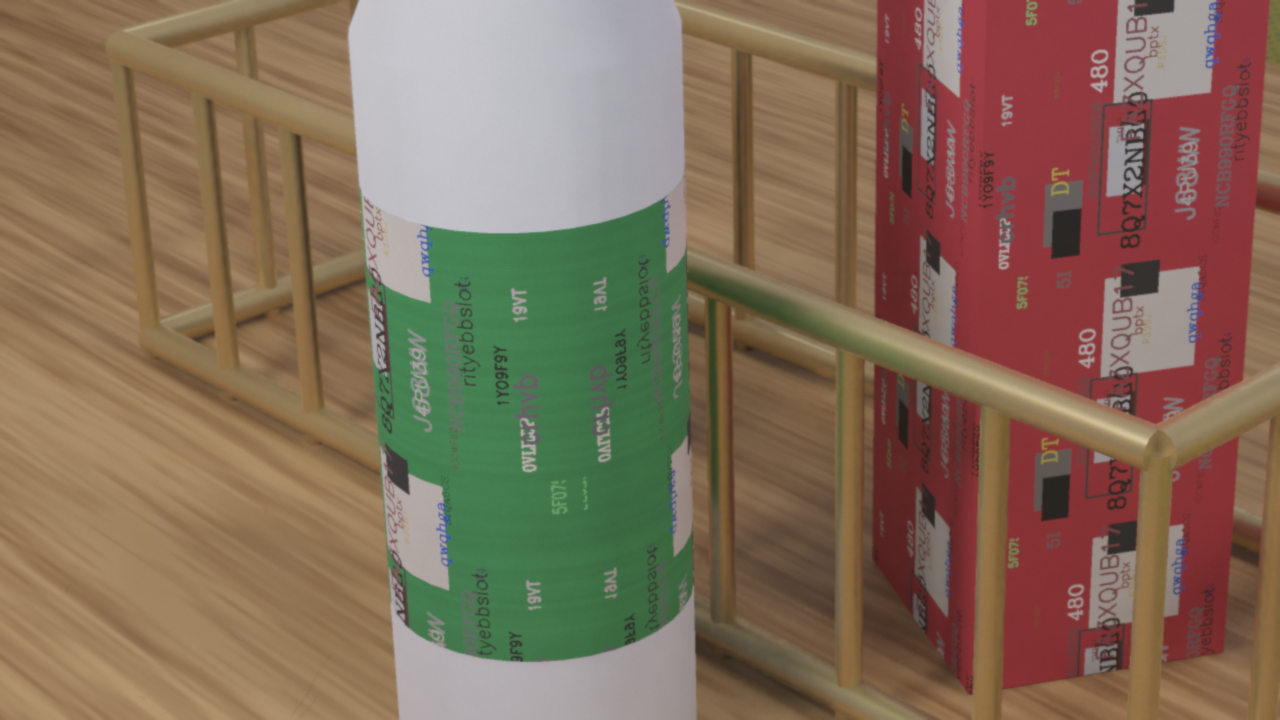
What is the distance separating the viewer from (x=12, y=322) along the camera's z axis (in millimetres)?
946

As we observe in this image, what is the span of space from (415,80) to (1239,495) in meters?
0.322

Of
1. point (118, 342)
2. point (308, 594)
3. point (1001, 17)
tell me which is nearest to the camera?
point (1001, 17)

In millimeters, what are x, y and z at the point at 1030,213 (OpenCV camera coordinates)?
(93, -35, 655)

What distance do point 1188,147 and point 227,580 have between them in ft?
0.974

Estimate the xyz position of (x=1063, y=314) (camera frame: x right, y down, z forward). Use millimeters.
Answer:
(103, -11, 669)

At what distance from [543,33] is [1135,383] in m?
0.187

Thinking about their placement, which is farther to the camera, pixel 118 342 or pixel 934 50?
pixel 118 342

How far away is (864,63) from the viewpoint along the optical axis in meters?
0.823

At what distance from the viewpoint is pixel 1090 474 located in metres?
0.689

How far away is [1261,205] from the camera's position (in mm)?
726

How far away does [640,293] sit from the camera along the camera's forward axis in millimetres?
624

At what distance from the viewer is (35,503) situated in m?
0.821

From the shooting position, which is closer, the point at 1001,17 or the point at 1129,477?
the point at 1001,17

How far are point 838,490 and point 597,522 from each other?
0.066m

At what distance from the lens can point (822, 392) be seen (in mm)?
876

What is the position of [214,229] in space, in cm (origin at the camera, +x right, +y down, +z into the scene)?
(-13.3, -4.1, 85.8)

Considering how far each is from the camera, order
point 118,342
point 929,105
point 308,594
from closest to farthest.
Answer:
point 929,105, point 308,594, point 118,342

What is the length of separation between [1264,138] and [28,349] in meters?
0.485

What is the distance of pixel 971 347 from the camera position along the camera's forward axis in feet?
2.199

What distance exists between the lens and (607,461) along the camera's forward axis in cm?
63.5

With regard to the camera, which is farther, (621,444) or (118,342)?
(118,342)

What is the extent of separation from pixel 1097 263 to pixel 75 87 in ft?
2.055
